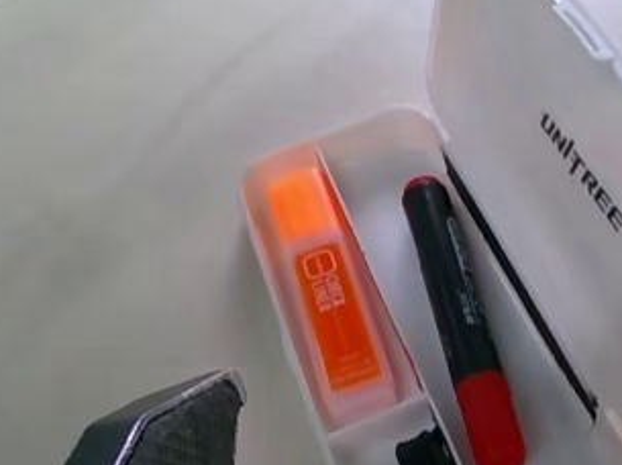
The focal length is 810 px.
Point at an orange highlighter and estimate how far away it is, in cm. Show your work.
Location: (317, 247)
Edge pixels: (294, 305), (362, 283)
Size in the image = sqrt((362 - 294)^2 + (305 - 283)^2) = 71 px
Actual size: about 2.6 cm
Depth = focal length * actual size / size in the image = 810 * 2.6 / 71 = 29.7 cm
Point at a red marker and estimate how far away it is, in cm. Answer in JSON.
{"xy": [480, 384], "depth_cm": 26.5}
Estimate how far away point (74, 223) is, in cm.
33.8
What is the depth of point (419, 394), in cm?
27.8
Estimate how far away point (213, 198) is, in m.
0.338
